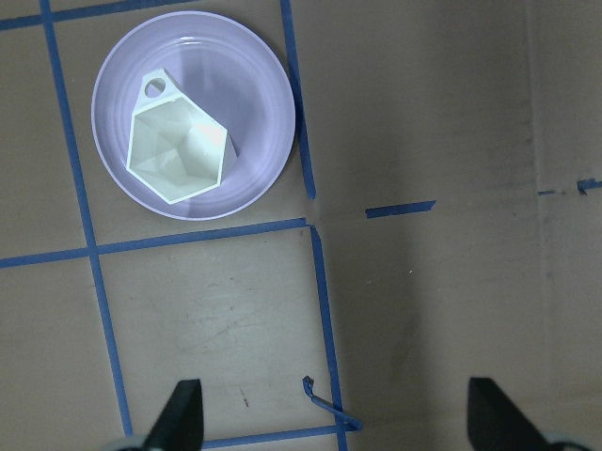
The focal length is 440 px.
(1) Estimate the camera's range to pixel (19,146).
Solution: 45 cm
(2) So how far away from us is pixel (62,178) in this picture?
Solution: 46 cm
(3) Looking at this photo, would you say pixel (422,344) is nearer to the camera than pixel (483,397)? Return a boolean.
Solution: False
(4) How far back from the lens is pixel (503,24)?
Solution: 44 cm
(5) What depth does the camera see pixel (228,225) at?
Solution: 46 cm
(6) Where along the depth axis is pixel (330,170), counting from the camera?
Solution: 46 cm
